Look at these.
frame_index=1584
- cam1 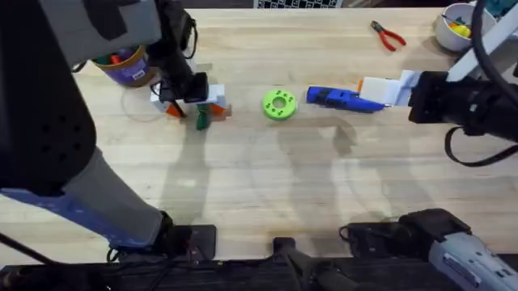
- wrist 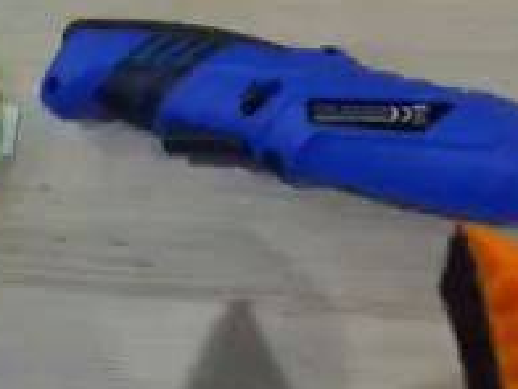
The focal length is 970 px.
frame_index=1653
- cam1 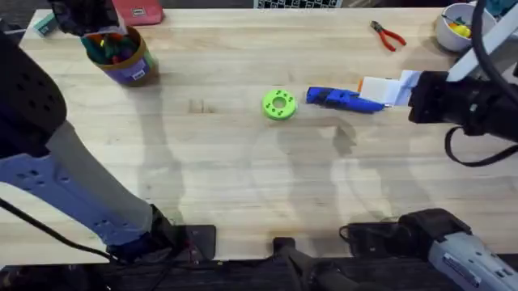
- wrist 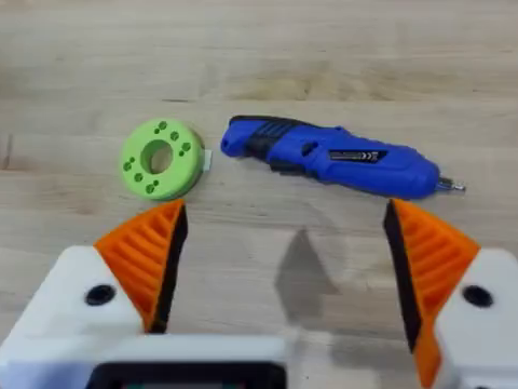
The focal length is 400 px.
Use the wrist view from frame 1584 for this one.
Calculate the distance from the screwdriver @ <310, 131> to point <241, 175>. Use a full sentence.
Taking depth into account, the screwdriver @ <310, 131> and point <241, 175> are 69mm apart.
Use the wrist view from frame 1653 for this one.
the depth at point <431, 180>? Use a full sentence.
The picture puts point <431, 180> at a depth of 329mm.
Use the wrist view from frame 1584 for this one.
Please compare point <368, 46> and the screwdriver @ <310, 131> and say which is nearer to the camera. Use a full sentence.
Weighing point <368, 46> against the screwdriver @ <310, 131> for camera distance, the nearer is the screwdriver @ <310, 131>.
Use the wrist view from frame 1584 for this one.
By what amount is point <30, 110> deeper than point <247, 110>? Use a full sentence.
Point <30, 110> is farther from the camera than point <247, 110> by 76mm.
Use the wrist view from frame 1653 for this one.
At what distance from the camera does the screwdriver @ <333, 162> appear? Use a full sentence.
The estimated depth of the screwdriver @ <333, 162> from the camera is 348mm.
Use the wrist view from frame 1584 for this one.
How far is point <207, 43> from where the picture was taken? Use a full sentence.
The depth of point <207, 43> is 356mm.
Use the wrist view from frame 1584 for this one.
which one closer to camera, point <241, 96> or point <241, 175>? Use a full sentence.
Comparing point <241, 96> and point <241, 175>, the smaller distance from the camera belongs to point <241, 96>.
